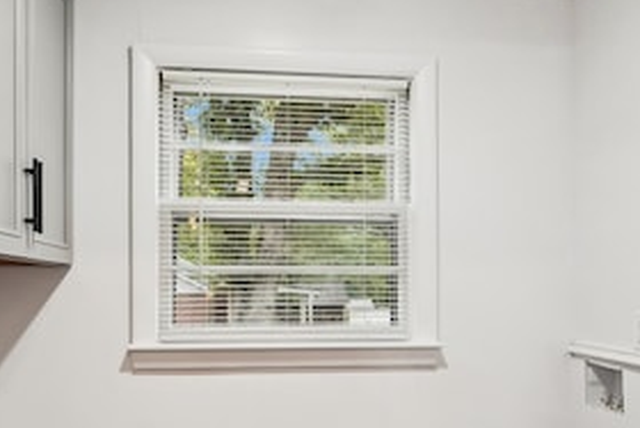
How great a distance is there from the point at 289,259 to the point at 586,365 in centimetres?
112

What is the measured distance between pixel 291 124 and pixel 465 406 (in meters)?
1.20

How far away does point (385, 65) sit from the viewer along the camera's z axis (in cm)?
219

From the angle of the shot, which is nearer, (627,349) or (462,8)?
(627,349)

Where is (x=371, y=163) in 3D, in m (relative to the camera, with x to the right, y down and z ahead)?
(0.19, -0.18, 2.24)

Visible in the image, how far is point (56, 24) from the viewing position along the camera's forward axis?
1.94 m

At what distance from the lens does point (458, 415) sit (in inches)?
81.6

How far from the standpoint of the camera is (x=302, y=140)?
2209 mm

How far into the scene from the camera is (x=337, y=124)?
7.32ft

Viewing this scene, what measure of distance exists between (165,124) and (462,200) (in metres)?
1.10

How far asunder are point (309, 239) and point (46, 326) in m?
0.95

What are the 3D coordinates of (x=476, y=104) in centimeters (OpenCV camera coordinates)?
(57, -39, 222)

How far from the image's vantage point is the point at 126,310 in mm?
2000

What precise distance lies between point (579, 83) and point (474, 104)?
0.40 meters

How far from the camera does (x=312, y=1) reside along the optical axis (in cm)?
219

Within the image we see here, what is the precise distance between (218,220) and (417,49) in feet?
3.12

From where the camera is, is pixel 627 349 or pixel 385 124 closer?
pixel 627 349

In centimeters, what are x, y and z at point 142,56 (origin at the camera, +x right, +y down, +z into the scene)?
(-60, -52, 208)

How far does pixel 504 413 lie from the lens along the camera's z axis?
6.86 ft

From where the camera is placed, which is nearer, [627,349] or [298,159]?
[627,349]

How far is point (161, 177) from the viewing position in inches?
83.6
